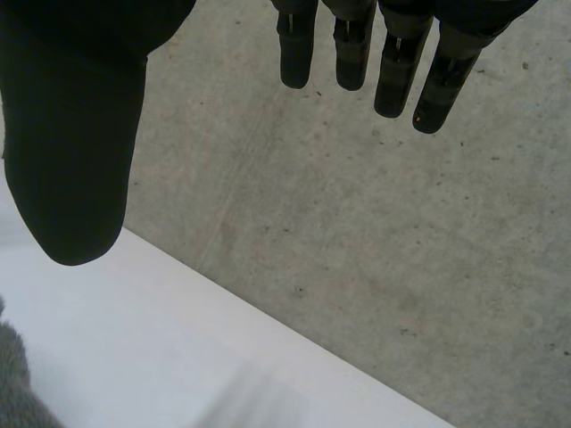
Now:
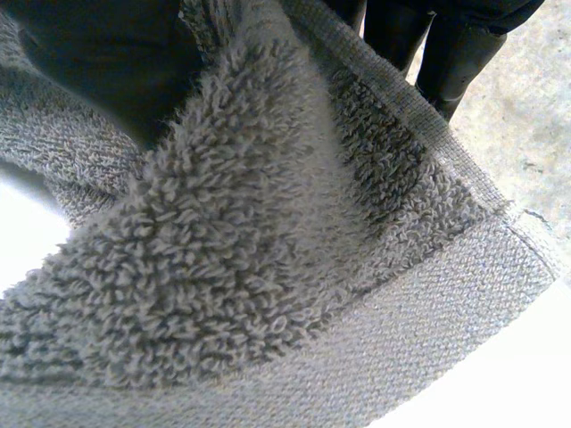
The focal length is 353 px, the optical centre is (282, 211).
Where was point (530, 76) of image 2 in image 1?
[381, 261]
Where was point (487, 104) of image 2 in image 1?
[357, 285]
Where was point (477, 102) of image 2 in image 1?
[349, 284]
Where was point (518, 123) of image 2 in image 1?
[385, 297]
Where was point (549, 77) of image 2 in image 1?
[394, 260]
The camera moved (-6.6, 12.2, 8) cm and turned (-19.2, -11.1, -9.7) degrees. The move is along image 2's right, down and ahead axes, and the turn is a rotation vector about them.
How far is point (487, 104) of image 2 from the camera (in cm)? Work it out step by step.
Match in image 1: (357, 285)
Lens distortion: small
Corrected for the turn = (357, 285) rotated by (19.2, 11.1, 9.7) degrees = (426, 185)
Disparity in y = 185 − 104 = 81 px
Pixels from centre = 185 − 211 = -26 px
Depth = (focal length × move down − pixels from centre × move ahead) / disparity = (353 × 12.2 − (-26) × 8) / 81 = (4306.6 − (-208)) / 81 = 4514.6 / 81 = 55.7 cm
